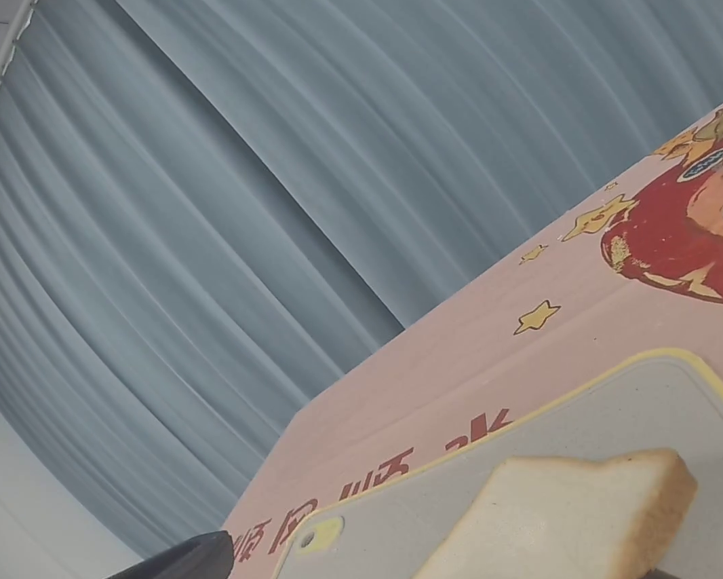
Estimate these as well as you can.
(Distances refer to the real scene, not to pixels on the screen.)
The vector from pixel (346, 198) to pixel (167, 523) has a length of 221.4 cm.
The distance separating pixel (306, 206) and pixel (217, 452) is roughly 114.4 cm.
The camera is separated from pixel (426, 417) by 22.3 cm.
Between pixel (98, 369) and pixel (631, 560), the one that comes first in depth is pixel (631, 560).
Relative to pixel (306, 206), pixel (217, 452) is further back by 45.4 cm.
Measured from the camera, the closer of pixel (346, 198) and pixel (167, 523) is pixel (346, 198).
